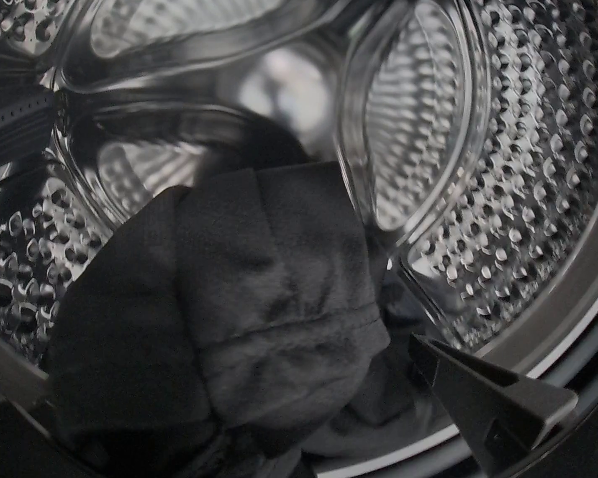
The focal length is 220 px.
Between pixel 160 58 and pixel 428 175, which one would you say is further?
pixel 428 175

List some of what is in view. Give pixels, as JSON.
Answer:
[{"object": "dark garment", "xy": [270, 295]}, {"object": "drum", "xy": [537, 117]}]

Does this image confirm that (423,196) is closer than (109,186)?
No

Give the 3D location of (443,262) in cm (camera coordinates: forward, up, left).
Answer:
(24.4, -3.1, -18.3)

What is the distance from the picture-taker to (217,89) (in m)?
0.146

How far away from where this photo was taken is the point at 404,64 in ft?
0.596

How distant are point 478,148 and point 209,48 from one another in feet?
1.063

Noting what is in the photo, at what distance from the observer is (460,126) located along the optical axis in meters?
0.234

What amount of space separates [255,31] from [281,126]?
3.20 inches

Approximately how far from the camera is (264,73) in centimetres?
14.4

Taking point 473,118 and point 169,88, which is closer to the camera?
point 169,88

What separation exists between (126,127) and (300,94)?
170mm

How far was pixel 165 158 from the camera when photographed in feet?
0.606

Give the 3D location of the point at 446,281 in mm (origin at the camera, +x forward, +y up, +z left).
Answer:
(233, -53, -179)

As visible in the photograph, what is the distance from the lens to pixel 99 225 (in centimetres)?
19.6

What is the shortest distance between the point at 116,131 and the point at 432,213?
0.399 metres

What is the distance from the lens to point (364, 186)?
23.0 centimetres

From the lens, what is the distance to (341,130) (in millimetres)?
179
